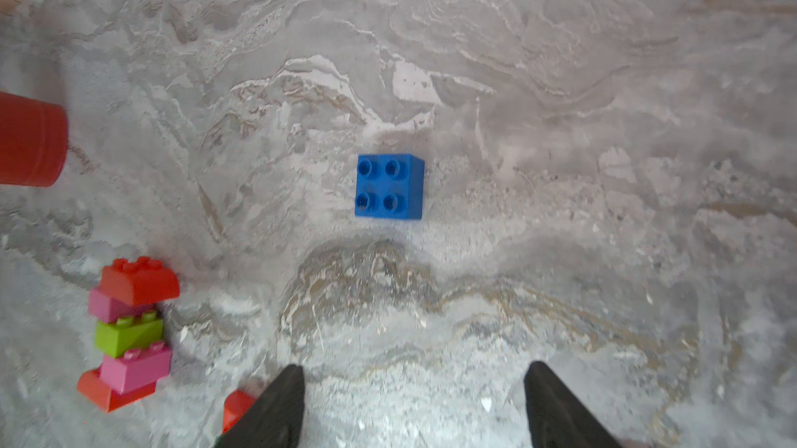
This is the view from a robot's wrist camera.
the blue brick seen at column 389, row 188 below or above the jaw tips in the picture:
Above.
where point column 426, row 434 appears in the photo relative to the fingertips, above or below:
Below.
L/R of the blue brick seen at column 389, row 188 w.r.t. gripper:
Left.
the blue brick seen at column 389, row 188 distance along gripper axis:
0.090 m.
